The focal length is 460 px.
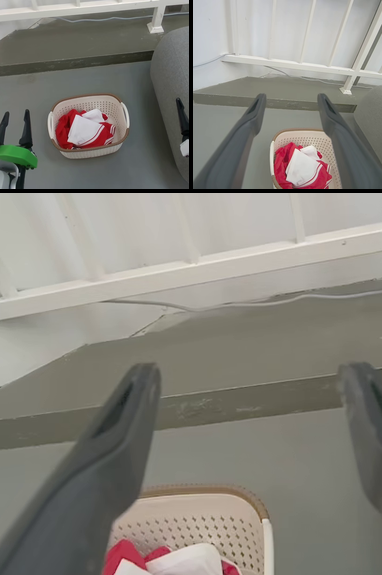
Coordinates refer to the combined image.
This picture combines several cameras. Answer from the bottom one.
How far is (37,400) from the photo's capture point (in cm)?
96.6

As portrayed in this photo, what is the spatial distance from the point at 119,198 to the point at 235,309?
1.179ft

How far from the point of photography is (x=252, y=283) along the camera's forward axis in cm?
103.8

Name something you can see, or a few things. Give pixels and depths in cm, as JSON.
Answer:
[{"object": "laundry basket", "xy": [207, 518], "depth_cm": 58.1}]

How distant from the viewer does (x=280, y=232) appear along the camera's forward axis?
3.264ft

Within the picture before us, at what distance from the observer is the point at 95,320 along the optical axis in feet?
3.622

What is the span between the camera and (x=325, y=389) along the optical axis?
76.8 cm

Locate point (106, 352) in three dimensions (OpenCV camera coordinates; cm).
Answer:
(-18.6, -7.2, 105.2)

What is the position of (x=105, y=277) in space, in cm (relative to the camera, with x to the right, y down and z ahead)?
(-16.3, -20.6, 88.9)

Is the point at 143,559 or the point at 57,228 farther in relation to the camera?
the point at 57,228

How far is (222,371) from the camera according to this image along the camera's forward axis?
33.78 inches

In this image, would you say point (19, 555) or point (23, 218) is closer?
point (19, 555)

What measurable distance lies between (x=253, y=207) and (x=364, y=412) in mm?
983

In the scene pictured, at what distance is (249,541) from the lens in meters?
0.575

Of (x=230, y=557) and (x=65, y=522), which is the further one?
(x=230, y=557)

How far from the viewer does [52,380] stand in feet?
3.335

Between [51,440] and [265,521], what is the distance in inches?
22.89

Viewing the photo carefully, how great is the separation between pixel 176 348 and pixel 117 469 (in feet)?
2.954
